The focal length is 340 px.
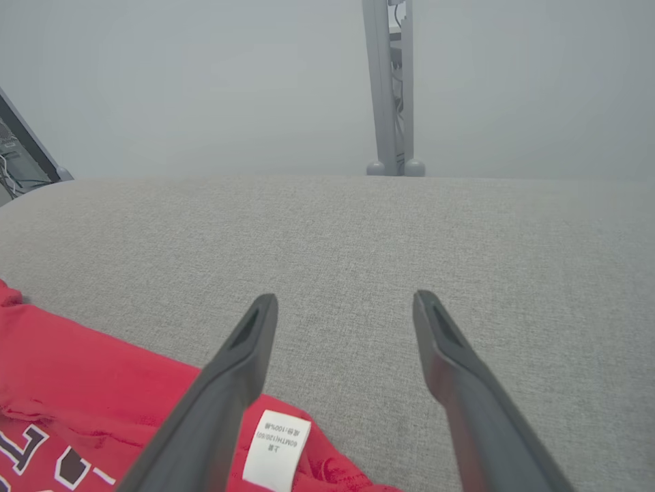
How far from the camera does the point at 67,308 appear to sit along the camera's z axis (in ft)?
0.988

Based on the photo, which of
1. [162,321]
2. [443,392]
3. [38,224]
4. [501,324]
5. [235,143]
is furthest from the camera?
[235,143]

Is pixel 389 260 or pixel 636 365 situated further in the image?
pixel 389 260

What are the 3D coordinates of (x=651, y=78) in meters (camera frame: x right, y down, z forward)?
(0.448, -0.231, 0.431)

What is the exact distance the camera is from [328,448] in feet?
0.559

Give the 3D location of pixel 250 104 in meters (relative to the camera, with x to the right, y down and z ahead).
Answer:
(-0.154, -0.283, 0.680)

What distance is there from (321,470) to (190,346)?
13.1cm

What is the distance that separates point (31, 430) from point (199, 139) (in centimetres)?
68.4

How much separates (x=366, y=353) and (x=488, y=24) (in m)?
0.504

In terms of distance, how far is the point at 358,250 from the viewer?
0.286 m

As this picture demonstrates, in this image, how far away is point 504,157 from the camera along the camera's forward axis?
58.5cm

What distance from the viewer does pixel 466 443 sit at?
0.067m

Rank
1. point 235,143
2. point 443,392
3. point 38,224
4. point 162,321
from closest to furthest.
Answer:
point 443,392, point 162,321, point 38,224, point 235,143

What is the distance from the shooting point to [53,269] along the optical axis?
359mm

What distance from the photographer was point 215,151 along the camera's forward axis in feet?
2.606

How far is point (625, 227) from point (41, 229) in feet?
2.125

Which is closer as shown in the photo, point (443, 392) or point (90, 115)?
point (443, 392)

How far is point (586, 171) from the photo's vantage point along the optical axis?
1.794 ft

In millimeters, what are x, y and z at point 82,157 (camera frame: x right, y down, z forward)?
(-692, -250, 966)

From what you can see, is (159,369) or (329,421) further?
(159,369)

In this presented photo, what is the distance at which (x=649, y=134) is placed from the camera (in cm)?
47.7

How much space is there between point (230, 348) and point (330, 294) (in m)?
0.172

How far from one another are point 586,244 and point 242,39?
612 millimetres
